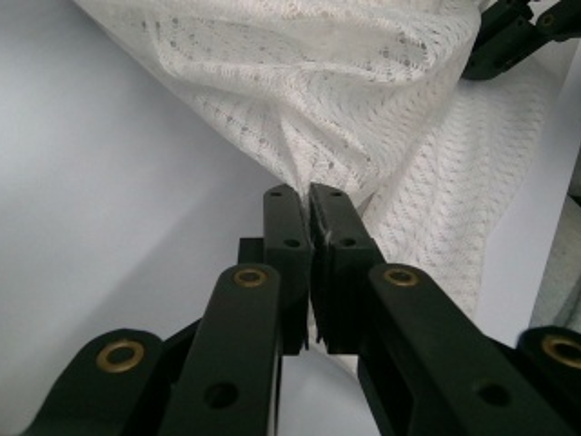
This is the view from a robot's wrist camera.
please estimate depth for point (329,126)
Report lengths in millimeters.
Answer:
126 mm.
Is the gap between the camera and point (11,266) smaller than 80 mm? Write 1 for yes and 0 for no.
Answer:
0
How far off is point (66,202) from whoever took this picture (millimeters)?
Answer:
133 mm.
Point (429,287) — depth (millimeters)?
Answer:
71 mm.
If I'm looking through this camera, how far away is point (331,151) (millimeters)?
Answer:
130 mm.
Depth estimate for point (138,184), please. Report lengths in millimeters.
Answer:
144 mm.
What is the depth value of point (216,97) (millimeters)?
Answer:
134 mm.
